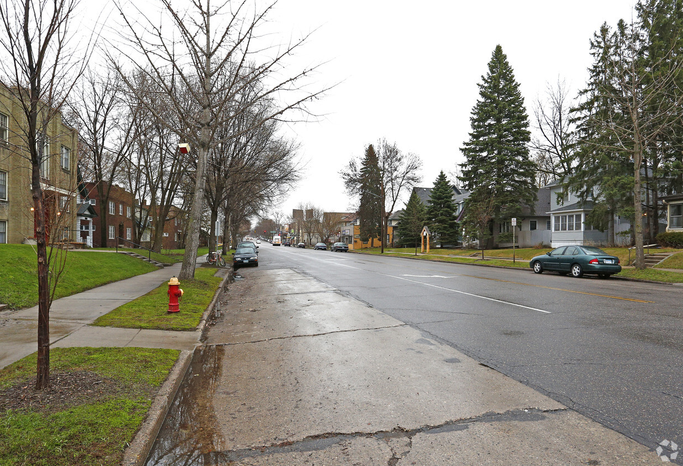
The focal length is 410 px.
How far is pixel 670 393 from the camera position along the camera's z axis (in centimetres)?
437

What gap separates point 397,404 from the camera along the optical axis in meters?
4.27

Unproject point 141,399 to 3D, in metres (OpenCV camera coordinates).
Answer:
(-2.09, 1.74, 4.23)

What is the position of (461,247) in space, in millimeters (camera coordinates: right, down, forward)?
(14744, 1833, 49777)

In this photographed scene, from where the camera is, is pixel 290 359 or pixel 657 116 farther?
pixel 657 116

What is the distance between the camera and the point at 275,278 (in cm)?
1823

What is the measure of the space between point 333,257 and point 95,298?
2720cm

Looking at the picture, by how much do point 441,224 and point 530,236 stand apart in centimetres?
1118

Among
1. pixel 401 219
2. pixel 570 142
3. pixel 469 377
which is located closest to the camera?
pixel 469 377

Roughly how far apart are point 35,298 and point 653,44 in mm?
34349

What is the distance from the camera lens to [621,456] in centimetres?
319

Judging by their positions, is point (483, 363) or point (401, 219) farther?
point (401, 219)

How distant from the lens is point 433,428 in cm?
373

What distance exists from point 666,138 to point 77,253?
35.4 metres

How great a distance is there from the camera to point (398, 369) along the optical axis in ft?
17.7

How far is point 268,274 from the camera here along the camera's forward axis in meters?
20.7

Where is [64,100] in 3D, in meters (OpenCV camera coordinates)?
(-3.03, -1.46, 4.44)

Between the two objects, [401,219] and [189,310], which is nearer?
[189,310]

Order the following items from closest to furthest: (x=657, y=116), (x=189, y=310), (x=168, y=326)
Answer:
(x=168, y=326)
(x=189, y=310)
(x=657, y=116)

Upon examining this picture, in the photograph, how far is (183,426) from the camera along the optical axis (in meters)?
3.94

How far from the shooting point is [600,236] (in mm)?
34432

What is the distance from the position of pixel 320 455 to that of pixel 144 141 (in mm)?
22828

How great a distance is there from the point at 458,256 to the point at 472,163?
9373 millimetres
